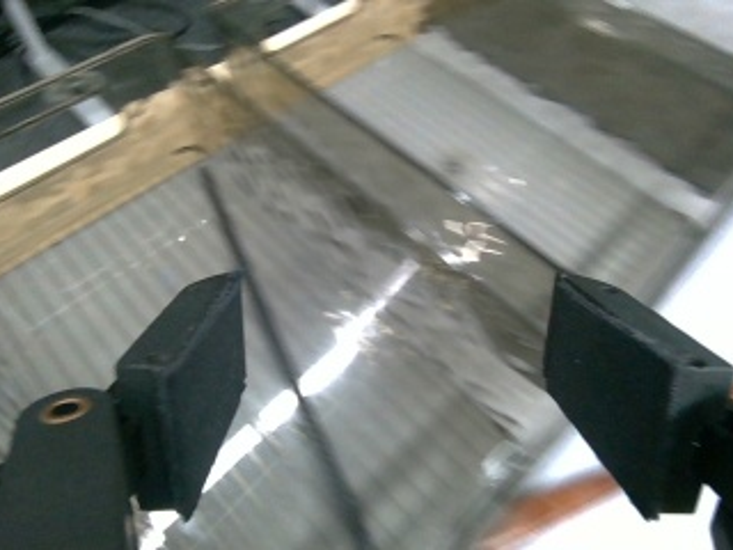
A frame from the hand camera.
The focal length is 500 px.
Depth reading at the surface at <51, 42>? In millimetres, please. No need to be exact. Format: JSON
=> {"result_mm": 1412}
Which of the surface at <477, 484> and the surface at <67, 266> is the camera farther from? Format: JSON
=> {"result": "surface at <67, 266>"}
What depth does the camera see the surface at <491, 168> at? In millimetres, please. No need to be exact. Format: JSON
=> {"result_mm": 310}
Along the optical axis, what's the offset from the surface at <605, 409> to the surface at <402, 140>? In millimetres, please. No need to be exact. Format: JSON
=> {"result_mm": 237}
